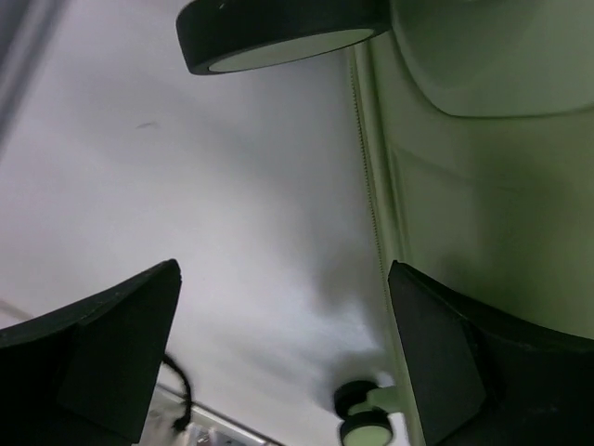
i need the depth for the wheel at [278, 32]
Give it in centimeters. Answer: 10.5
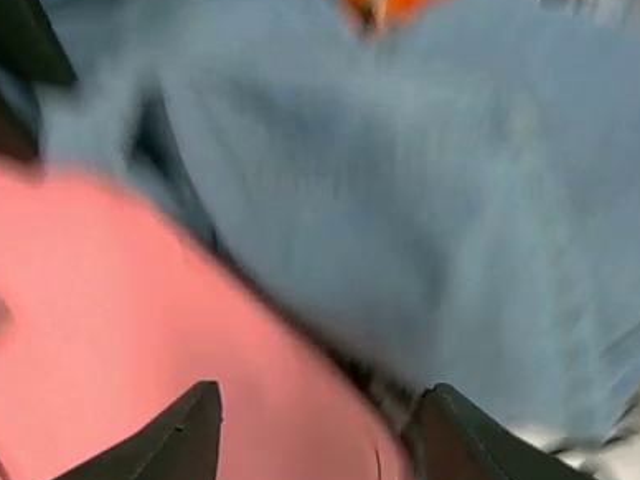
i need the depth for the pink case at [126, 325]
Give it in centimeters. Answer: 20.2
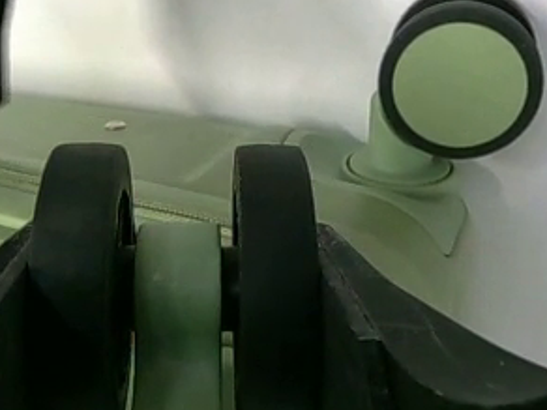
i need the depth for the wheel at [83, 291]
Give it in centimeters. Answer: 11.0
